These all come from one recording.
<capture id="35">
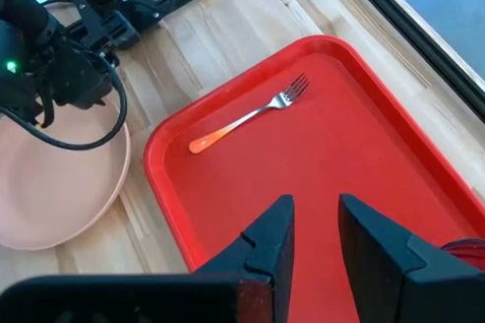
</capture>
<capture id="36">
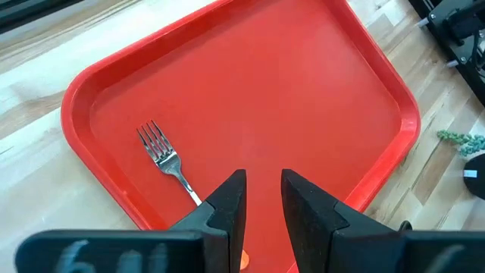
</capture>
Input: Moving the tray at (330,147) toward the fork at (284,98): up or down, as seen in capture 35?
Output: up
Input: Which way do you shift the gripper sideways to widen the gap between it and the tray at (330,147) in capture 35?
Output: left
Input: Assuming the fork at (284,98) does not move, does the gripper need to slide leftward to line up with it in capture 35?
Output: yes
